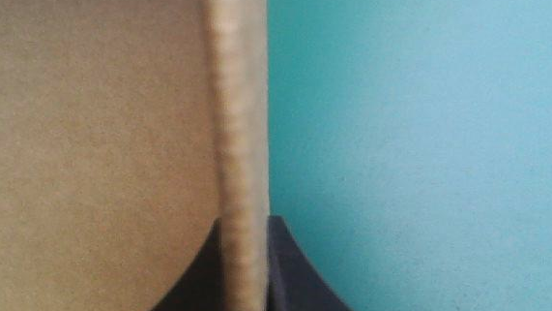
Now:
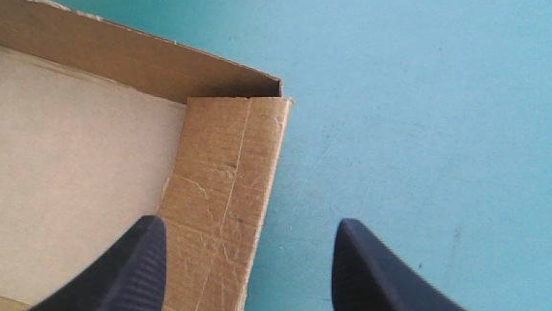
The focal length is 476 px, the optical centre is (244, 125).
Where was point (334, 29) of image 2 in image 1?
[479, 175]
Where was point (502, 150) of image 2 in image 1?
out of view
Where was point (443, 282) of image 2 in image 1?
out of view
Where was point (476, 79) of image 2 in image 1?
out of view
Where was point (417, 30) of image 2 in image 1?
out of view
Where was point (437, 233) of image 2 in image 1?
out of view
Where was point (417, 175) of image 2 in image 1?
out of view
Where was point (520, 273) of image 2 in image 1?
out of view
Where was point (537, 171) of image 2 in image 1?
out of view
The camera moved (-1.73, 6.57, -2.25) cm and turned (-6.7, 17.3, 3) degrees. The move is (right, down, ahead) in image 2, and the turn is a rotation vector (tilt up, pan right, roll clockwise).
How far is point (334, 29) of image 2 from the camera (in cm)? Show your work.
Match in image 1: (479, 175)
Lens distortion: small
Corrected for the turn = (479, 175) rotated by (6.7, -17.3, -3) degrees = (319, 109)
Disparity in y = 109 - 29 = 80 px
Pixels from centre = 109 - 125 = -16 px
Depth = (focal length × move down - pixels from centre × move ahead) / disparity = (476 × 6.57 - (-16) × (-2.25)) / 80 = (3127.32 - 36) / 80 = 3091.32 / 80 = 38.6 cm
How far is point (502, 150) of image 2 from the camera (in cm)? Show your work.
Match in image 1: out of view, so can't triangulate
Depth by eye ≈ 37.2 cm
